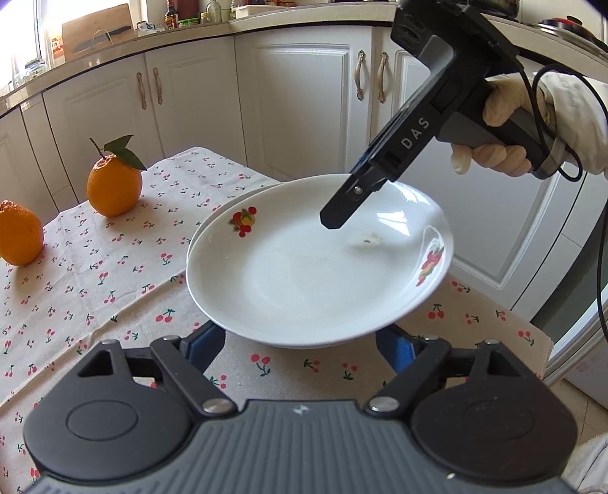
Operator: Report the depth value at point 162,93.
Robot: ~32.1 in
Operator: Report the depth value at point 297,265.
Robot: ~7.6 in
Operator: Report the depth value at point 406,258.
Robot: ~6.7 in
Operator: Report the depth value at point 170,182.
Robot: ~15.2 in
